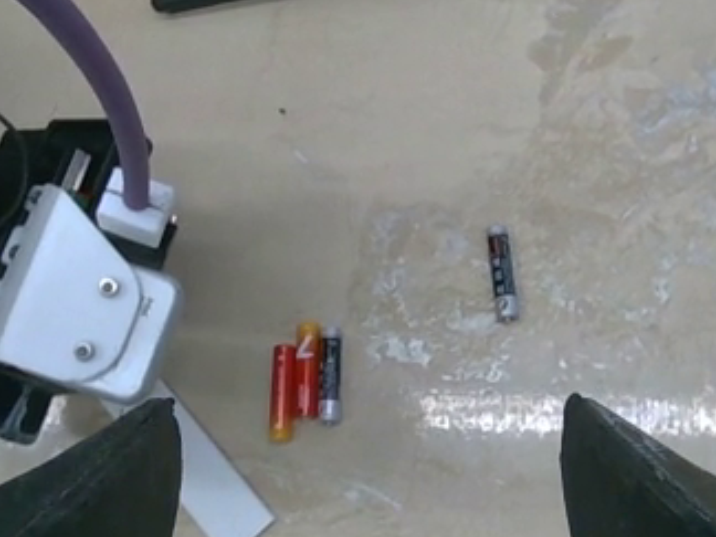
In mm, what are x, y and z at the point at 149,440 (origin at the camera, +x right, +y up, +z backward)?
(-31, -25, -127)

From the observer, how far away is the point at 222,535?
38.0 centimetres

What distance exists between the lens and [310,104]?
439mm

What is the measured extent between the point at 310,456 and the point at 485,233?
0.422ft

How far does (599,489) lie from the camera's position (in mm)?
121

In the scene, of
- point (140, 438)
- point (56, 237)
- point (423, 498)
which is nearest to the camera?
point (140, 438)

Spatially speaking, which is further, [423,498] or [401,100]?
[401,100]

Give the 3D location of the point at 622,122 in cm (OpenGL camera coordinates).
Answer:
(12.2, 6.7, -40.4)

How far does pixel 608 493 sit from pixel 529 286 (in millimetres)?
278

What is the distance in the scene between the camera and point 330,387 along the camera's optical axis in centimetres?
38.3

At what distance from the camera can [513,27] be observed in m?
0.43

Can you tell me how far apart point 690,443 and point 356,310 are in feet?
0.51

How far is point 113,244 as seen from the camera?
0.909 feet

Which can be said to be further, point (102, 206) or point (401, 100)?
point (401, 100)

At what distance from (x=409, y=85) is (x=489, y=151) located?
5.4 centimetres

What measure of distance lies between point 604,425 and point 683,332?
268 mm

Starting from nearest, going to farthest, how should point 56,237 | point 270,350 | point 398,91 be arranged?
point 56,237 → point 270,350 → point 398,91

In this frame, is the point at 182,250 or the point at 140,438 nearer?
the point at 140,438

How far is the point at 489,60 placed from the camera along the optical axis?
427 millimetres

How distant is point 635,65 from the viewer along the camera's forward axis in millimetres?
411

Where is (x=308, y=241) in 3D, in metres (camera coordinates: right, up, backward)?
(-0.024, 0.012, -0.417)

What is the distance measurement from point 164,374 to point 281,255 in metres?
0.08

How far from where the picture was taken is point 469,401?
1.243 ft
